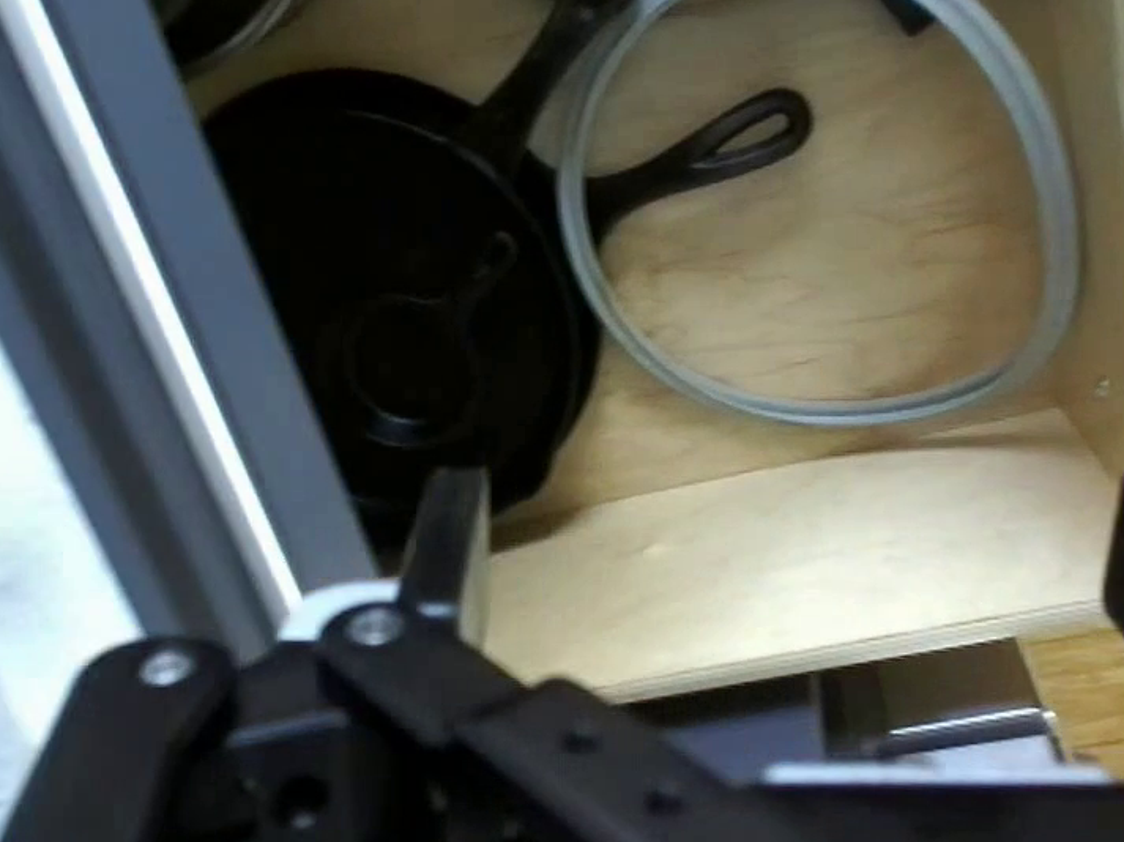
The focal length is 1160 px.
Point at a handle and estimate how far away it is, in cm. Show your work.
Position in the image: (711, 156)
Opposite edges: (590, 217), (808, 107)
Span in the image = sqrt((808 - 590)^2 + (217 - 107)^2) = 244 px
Physical span: about 12.9 cm
Distance = focal length * physical span / span in the image = 1160 * 12.9 / 244 = 61.3 cm
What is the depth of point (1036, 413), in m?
0.65
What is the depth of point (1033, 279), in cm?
62.5
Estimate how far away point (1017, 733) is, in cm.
52.4
